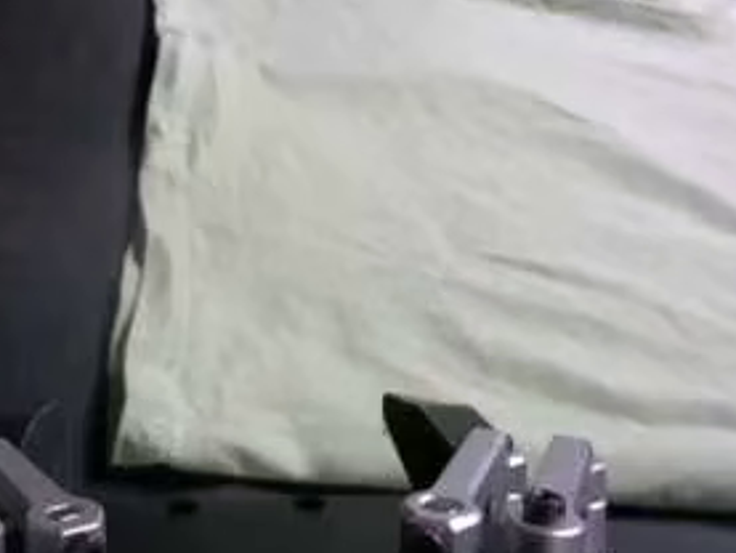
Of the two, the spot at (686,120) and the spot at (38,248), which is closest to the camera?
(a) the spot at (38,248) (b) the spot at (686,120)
(a) the spot at (38,248)
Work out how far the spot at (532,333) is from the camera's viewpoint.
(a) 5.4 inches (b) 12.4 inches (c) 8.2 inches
(b) 12.4 inches
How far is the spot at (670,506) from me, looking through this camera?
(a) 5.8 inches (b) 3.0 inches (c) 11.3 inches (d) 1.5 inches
(c) 11.3 inches
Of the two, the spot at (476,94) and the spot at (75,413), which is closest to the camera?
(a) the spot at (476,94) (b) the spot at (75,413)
(b) the spot at (75,413)
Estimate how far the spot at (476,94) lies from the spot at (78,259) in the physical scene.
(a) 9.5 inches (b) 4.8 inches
(a) 9.5 inches
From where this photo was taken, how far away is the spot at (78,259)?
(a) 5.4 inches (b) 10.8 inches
(b) 10.8 inches
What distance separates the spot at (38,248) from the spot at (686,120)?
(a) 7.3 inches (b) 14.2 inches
(b) 14.2 inches
